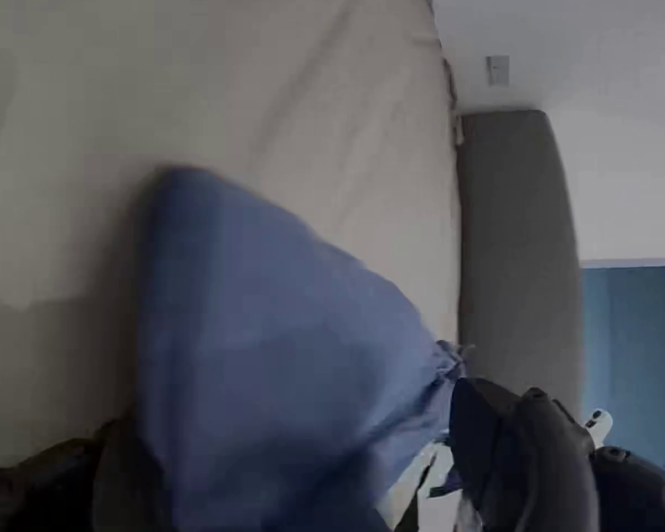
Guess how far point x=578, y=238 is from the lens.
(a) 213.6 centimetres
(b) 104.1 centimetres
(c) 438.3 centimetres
b
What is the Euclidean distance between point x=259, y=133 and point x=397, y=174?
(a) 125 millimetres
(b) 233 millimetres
b
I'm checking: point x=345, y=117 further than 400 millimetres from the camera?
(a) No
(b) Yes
a
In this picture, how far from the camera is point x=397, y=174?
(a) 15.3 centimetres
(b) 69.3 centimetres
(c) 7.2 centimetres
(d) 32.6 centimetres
d
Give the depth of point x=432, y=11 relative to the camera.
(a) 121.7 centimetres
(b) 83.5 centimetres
b
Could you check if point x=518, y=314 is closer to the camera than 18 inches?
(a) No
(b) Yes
a
